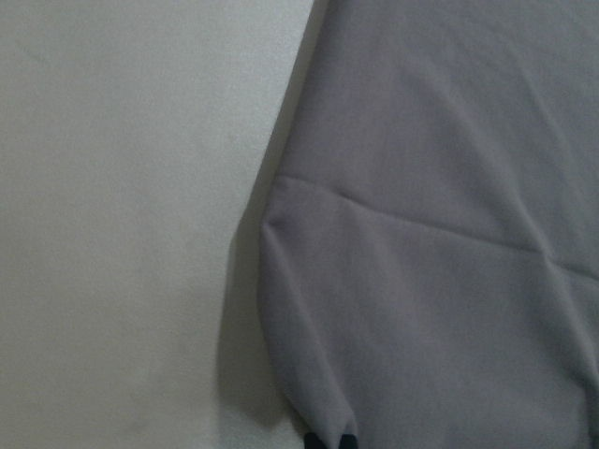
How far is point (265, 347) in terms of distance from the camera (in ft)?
0.562

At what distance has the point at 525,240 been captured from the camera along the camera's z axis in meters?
0.242

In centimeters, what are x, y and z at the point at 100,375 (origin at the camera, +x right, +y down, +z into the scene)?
(-6.7, 5.0, 14.5)

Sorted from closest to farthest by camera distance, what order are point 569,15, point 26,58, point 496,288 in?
1. point 26,58
2. point 496,288
3. point 569,15

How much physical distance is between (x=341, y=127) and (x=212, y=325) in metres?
0.101

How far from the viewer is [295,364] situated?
16.1cm

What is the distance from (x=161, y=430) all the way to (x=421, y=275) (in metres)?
0.129

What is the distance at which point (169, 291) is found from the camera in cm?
15.7

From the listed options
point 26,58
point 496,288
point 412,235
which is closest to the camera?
point 26,58

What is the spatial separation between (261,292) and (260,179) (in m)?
0.046

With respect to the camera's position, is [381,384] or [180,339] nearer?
[180,339]

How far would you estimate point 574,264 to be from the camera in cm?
26.0

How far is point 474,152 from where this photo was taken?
23.0 centimetres

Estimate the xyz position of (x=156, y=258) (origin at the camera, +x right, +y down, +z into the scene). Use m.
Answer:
(-0.051, 0.011, 0.156)

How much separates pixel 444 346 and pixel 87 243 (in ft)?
0.527

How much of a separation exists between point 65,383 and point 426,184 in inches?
6.74

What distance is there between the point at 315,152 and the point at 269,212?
1.38 inches

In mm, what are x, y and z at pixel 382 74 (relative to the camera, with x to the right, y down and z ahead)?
(39, -73, 208)

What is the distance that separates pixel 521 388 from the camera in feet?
0.739

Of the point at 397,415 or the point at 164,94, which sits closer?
the point at 164,94

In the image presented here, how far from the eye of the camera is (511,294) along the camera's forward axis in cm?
23.3

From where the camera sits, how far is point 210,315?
0.534ft

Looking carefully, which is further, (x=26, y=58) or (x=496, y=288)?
(x=496, y=288)
